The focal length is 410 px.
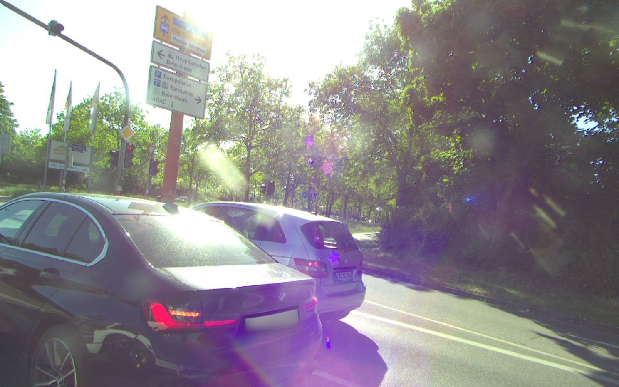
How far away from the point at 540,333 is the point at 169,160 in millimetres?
52435

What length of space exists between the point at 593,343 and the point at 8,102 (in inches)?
2845

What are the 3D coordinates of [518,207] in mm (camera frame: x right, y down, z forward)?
(8164, 519, 15873)

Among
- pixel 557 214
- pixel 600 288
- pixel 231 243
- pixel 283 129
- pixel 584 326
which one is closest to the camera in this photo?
pixel 231 243

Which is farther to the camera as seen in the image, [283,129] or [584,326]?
[283,129]

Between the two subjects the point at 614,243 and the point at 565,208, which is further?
the point at 565,208

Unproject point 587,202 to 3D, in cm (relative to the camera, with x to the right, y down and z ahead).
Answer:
(980, 31, 1434)

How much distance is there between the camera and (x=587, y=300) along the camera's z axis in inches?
424

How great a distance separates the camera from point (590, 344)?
706 cm

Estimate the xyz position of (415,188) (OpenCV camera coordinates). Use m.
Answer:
(8.28, -0.37, 31.96)

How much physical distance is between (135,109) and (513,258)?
37050 millimetres

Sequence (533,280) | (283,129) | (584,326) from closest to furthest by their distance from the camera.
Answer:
(584,326) < (533,280) < (283,129)

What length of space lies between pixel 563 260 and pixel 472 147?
4137 millimetres

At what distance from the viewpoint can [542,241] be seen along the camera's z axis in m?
13.1

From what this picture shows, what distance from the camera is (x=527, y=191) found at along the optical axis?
16022 millimetres

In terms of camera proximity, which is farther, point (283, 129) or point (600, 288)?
point (283, 129)

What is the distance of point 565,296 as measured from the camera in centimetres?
1098

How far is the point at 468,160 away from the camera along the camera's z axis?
1375cm

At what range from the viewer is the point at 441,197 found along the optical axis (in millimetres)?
19911

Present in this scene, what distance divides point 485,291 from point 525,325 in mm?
2914

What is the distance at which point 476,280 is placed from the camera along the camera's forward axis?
12.4 metres

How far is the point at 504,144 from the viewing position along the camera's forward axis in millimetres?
11740

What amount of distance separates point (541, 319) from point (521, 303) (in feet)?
3.32
